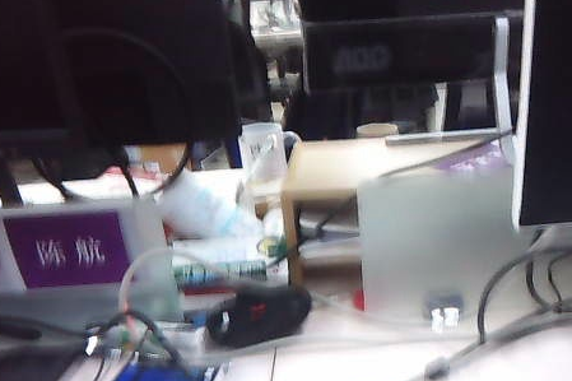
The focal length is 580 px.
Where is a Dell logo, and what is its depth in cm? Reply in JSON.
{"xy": [366, 59], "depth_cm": 66.7}
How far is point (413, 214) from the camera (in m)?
0.594
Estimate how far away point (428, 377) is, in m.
0.545
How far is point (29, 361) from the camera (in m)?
0.608
